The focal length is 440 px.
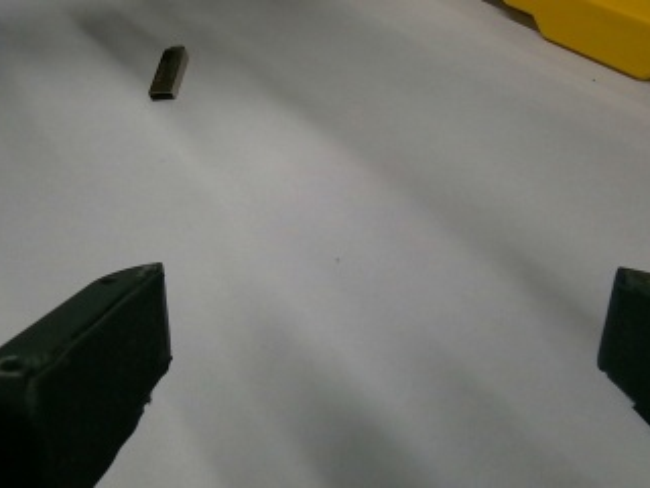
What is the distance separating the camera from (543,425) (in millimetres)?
120

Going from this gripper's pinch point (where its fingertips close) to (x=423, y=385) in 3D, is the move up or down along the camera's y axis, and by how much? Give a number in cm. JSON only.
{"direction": "down", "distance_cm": 3.5}

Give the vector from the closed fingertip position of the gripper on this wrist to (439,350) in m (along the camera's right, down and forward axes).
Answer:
(0.023, 0.026, 0.023)

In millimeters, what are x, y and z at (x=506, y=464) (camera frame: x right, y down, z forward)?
(49, 59, 116)

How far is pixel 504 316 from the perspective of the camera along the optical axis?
13.8 cm

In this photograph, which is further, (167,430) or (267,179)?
(267,179)

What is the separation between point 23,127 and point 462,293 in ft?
0.726

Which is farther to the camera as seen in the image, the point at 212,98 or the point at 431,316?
the point at 212,98

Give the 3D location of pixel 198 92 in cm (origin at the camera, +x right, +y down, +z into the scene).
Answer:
(-6.2, -7.4, 21.8)

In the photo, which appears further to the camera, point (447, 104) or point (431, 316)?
point (447, 104)

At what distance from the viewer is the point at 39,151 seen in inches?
8.24

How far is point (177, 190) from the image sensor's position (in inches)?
7.28

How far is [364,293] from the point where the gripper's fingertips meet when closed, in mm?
38

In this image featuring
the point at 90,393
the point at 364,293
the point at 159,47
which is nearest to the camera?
the point at 90,393

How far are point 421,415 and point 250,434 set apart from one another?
50mm

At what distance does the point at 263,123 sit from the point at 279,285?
0.275 feet

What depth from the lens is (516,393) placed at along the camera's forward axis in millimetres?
125

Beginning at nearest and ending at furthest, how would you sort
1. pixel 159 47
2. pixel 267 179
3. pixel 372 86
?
pixel 267 179 < pixel 372 86 < pixel 159 47

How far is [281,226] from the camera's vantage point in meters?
0.168

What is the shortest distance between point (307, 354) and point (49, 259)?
0.363 feet

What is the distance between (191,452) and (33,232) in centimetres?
11.6

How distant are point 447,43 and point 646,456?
186mm

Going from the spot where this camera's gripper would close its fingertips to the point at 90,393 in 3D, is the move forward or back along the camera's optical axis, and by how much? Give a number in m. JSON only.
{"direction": "back", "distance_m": 0.046}

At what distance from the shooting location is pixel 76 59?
9.71 inches

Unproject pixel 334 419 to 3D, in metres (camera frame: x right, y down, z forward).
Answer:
(0.003, 0.051, 0.128)

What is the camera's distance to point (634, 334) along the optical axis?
70 millimetres

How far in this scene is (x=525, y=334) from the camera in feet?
0.440
